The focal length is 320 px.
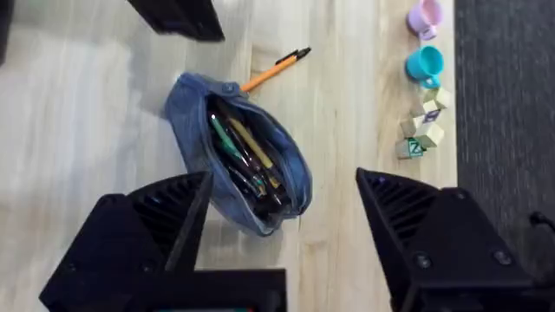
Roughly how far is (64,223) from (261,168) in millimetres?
238

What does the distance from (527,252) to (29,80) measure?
2.45 m

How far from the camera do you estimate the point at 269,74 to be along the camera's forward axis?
46.7 centimetres

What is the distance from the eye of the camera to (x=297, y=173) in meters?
0.40

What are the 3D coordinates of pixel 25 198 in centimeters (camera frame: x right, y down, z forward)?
(-28.7, 5.3, 35.5)

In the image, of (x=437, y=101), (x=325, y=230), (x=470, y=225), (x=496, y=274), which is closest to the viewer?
(x=496, y=274)

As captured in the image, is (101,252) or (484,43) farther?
(484,43)

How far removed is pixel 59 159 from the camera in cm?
37.1

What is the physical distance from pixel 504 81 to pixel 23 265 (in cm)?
246.2

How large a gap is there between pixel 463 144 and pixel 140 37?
187.4 cm

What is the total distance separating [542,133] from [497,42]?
67.5cm

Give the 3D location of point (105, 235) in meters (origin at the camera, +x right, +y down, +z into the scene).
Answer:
(-0.067, 0.032, 0.120)

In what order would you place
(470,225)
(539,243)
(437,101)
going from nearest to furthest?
1. (470,225)
2. (437,101)
3. (539,243)

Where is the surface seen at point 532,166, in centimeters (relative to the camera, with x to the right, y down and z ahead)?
(160.8, 9.7, 202.5)

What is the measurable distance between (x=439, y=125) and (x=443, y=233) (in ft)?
1.50

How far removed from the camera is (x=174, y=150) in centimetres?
41.7

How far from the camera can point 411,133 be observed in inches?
21.17

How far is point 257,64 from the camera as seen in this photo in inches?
18.57

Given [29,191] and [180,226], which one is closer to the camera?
[180,226]

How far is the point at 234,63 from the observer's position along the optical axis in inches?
18.08

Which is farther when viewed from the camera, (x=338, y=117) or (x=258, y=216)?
(x=338, y=117)

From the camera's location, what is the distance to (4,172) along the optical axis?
35.2 cm

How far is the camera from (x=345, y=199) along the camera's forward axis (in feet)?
1.64
